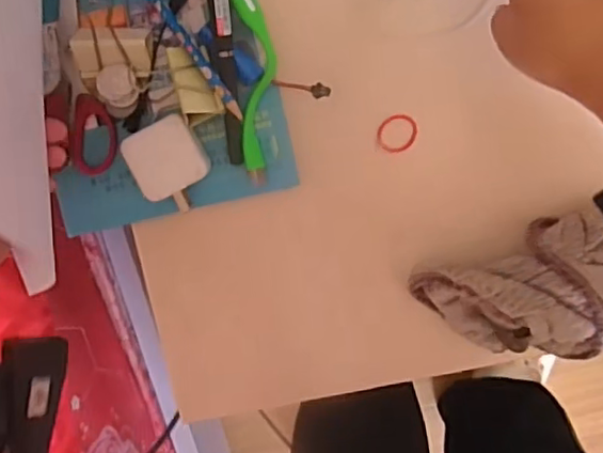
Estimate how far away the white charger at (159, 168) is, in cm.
44.2
